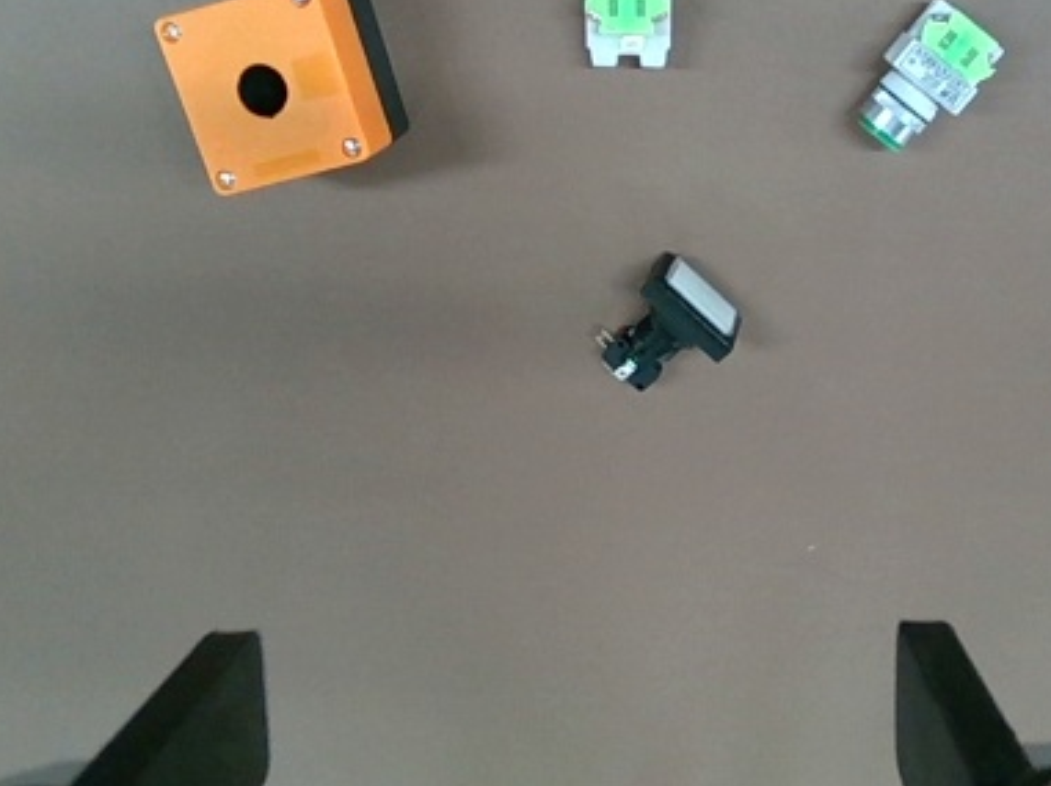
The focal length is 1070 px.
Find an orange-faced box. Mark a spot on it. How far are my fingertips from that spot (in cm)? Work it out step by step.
Where the fingertips would meet: pixel (587, 650), depth ≈ 16.4 cm
Orange-faced box: pixel (279, 70), depth ≈ 43.4 cm
Forward = object depth − fingertip depth = 43.4 − 16.4 = 27.0 cm
Right of the fingertips ≈ -14.2 cm
Down from the fingertips ≈ -13.4 cm
Distance = √(forward² + right² + down²) = √(27.0² + (-14.2)² + (-13.4)²) = 33.3 cm
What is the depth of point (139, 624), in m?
0.595
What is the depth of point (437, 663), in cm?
59.2
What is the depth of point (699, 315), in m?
0.488
